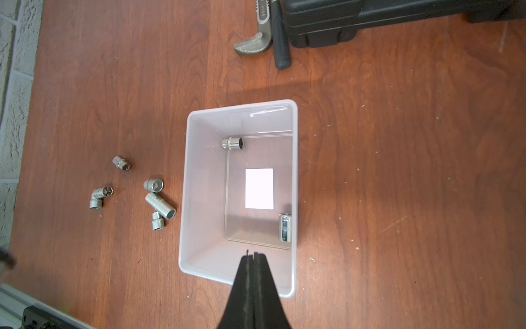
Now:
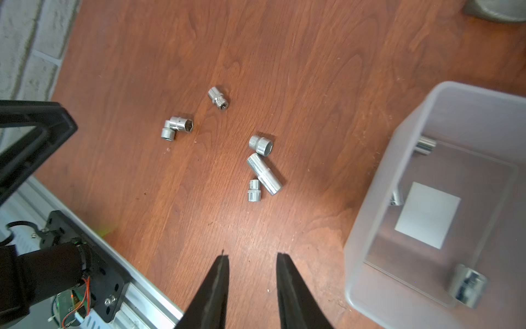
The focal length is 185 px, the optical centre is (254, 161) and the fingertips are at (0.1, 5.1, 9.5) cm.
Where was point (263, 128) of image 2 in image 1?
[155, 171]
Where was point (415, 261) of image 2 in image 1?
[264, 225]
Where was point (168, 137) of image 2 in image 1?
[96, 206]
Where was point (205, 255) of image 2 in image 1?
[141, 289]
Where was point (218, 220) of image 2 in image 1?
[144, 255]
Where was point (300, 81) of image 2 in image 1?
[168, 130]
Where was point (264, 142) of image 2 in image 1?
[152, 182]
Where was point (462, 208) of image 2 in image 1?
[275, 174]
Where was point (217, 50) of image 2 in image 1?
[117, 129]
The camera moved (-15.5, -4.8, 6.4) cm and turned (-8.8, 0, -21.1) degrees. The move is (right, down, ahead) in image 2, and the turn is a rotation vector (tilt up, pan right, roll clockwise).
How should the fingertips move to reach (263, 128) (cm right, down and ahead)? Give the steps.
Match in image 1: (155, 171)
Lens distortion: small
With the camera's turn undone = (155, 171) rotated by (8.8, 0, 21.1) degrees = (161, 106)
Shift in x = 161 - 263 = -102 px
Pixels from centre = 161 - 254 = -93 px
Depth = (focal length · move right - pixels from centre · move ahead) / shift = (185 · (-15.5) - (-93) · 6.4) / (-102) = (-2867.5 - (-595.2)) / (-102) = -2272.3 / (-102) = 22.3 cm
Right of the camera ≈ 1.1 cm
Down from the camera ≈ -3.8 cm
From the fingertips = (right, down, depth) - fingertips = (1.1, -3.8, 22.3) - (0.1, 5.1, 9.5) = (1.0, -8.9, 12.8) cm
Between the fingers? no
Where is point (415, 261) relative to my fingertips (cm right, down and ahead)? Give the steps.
Match in image 1: (264, 225)
Lens distortion: small
With the camera's turn undone = (264, 225) rotated by (8.8, 0, 21.1) degrees = (246, 194)
Shift in x = 246 - 415 = -169 px
Pixels from centre = 246 - 254 = -8 px
Depth = (focal length · move right - pixels from centre · move ahead) / shift = (185 · (-15.5) - (-8) · 6.4) / (-169) = (-2867.5 - (-51.2)) / (-169) = -2816.3 / (-169) = 16.7 cm
Right of the camera ≈ 14.6 cm
Down from the camera ≈ 8.4 cm
From the fingertips = (right, down, depth) - fingertips = (14.6, 8.4, 16.7) - (0.1, 5.1, 9.5) = (14.5, 3.3, 7.2) cm
Between the fingers? no
